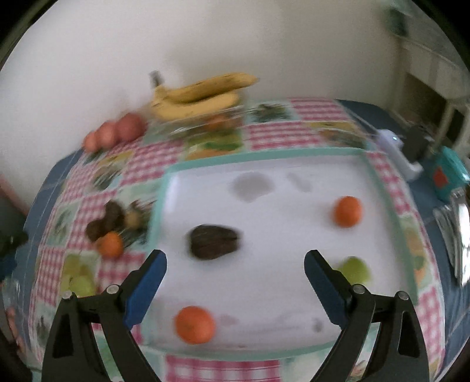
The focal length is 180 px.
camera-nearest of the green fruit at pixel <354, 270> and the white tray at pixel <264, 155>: green fruit
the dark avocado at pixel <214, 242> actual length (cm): 5.0
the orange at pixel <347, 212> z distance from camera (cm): 16.5
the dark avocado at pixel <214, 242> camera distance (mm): 169
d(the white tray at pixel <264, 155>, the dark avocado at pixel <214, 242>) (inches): 5.1
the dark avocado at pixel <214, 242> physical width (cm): 3.4
